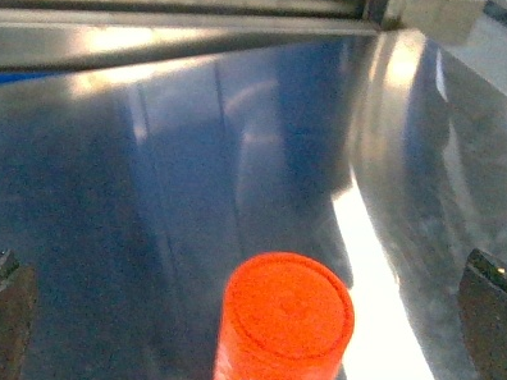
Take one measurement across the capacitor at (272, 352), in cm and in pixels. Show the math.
Actual size ≈ 4.7 cm
Edge pixels: (216, 345), (340, 362)
Size in pixels = √((340 - 216)² + (362 - 345)²) = 125 px
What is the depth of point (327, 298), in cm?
19.2
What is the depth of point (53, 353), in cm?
25.9
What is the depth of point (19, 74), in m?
0.478
